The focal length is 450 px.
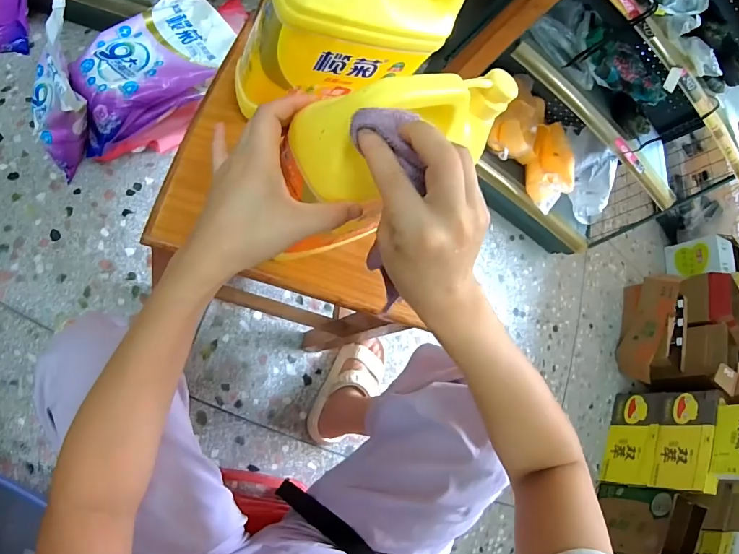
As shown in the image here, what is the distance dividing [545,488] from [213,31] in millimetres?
885

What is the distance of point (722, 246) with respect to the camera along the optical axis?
5.193 ft

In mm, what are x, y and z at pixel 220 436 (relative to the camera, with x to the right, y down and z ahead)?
(-285, 309, 785)

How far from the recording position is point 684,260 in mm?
1759

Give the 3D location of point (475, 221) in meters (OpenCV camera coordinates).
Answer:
(0.066, -0.035, 0.269)

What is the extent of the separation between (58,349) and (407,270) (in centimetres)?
30.5

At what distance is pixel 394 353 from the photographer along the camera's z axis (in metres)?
0.984

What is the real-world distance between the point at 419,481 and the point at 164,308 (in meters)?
0.379

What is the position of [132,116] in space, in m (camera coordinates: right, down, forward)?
(-0.421, -0.303, 0.689)

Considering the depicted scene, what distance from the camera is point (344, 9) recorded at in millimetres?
337

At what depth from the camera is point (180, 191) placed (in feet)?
1.449

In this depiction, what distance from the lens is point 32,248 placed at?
2.220 feet

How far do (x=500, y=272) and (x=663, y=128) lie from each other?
0.670 m

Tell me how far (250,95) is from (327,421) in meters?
0.606

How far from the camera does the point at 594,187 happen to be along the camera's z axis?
1.184m

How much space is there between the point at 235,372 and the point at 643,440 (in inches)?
52.82

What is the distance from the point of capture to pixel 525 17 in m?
0.494

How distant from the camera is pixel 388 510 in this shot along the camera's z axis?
499 millimetres
